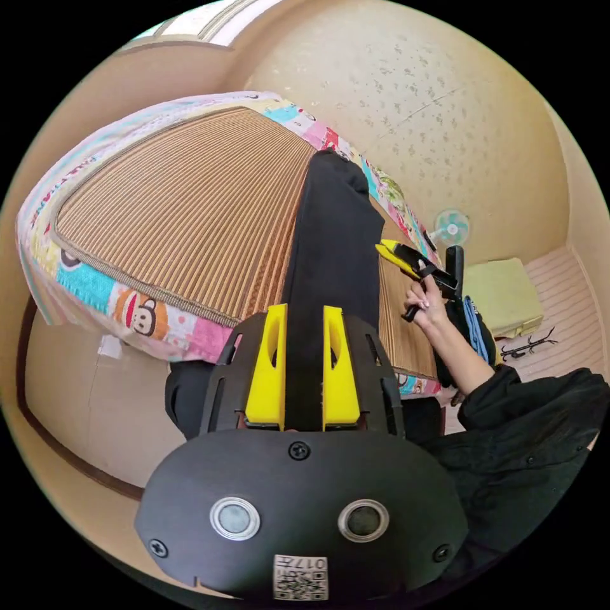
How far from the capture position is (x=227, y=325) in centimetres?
19.3

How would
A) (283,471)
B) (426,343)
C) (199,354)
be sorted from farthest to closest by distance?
(426,343) → (199,354) → (283,471)

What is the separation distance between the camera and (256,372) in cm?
7.7

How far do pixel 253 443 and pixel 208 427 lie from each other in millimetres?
23

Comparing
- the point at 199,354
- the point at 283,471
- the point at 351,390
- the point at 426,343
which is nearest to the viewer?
the point at 283,471

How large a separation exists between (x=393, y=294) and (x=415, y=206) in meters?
1.32

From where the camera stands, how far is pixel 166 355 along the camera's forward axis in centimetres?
17.0

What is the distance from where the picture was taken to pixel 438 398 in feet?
1.77

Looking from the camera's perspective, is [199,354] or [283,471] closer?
[283,471]

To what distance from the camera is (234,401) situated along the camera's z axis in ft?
0.21

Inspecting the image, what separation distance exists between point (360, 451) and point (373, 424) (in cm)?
1.6

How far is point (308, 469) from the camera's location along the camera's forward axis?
0.134ft

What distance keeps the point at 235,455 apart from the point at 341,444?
0.111 ft

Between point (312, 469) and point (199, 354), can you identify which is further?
point (199, 354)

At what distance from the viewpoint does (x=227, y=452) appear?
1.68 inches

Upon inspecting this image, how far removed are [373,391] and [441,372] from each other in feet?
2.08

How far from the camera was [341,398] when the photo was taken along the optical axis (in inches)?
2.70

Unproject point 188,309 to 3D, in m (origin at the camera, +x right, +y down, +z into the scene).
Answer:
(-0.131, -0.002, 0.171)

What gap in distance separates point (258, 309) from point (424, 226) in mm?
1770

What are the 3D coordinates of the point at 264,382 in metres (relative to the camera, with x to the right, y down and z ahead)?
(-0.019, 0.030, 0.073)

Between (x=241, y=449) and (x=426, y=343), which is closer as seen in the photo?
(x=241, y=449)

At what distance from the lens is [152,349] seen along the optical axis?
159mm

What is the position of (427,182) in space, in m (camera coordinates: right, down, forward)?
(0.931, -1.008, 0.985)
